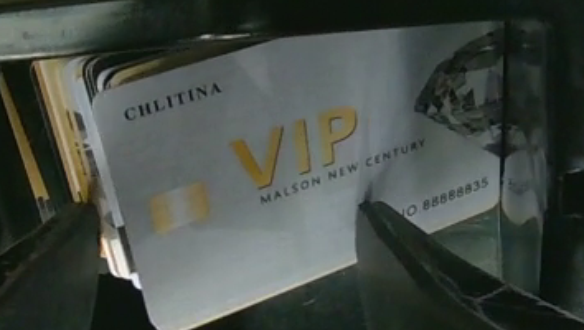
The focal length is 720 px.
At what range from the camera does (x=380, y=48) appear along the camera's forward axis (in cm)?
13.4

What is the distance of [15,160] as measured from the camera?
15.2cm

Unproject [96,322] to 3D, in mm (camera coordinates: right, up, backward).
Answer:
(-50, -40, -181)

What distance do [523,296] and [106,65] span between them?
2.93 inches

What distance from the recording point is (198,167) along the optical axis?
0.442ft

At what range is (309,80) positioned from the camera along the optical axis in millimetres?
134

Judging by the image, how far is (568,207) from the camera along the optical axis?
4.84 inches

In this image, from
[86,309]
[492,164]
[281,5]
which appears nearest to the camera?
[281,5]

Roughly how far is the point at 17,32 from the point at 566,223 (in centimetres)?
9.7

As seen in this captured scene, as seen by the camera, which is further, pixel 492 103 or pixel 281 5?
pixel 492 103

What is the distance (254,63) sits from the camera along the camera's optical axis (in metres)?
0.128

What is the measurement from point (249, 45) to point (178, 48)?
0.042ft

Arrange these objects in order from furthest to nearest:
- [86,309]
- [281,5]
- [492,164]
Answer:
[492,164]
[86,309]
[281,5]

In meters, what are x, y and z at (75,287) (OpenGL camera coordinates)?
(-0.038, -0.021, -0.121)

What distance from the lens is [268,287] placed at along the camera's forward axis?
15.5 centimetres

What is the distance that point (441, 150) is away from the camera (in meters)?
0.150

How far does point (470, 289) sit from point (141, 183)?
63 millimetres

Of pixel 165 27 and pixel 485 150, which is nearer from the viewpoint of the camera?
pixel 165 27

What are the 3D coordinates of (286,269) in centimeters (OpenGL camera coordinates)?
(-0.2, -2.2, -15.4)

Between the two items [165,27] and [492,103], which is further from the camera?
[492,103]

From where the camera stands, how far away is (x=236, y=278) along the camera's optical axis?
5.92 inches

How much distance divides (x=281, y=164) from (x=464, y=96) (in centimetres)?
3.8
